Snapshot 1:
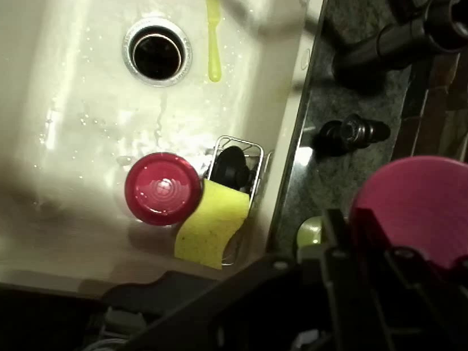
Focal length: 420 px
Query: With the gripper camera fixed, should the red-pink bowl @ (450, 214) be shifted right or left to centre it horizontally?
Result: left
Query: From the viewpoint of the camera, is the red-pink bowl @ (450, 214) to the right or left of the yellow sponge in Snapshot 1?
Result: right
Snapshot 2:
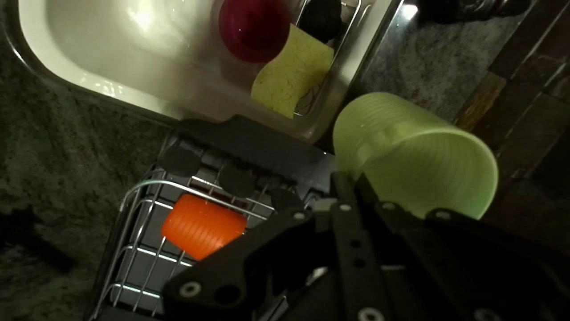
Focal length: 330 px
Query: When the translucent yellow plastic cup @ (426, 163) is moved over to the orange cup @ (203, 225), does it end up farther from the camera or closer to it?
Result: farther
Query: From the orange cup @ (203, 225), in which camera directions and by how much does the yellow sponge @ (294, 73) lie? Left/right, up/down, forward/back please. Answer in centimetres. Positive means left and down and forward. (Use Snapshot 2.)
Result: -10.8, -19.8, +7.0
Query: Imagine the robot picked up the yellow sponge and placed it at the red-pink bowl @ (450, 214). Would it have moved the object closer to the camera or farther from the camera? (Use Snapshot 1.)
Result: closer
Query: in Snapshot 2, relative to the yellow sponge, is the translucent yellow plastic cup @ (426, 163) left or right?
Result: right
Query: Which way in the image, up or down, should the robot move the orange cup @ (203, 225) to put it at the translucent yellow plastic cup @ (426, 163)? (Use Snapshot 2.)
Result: up
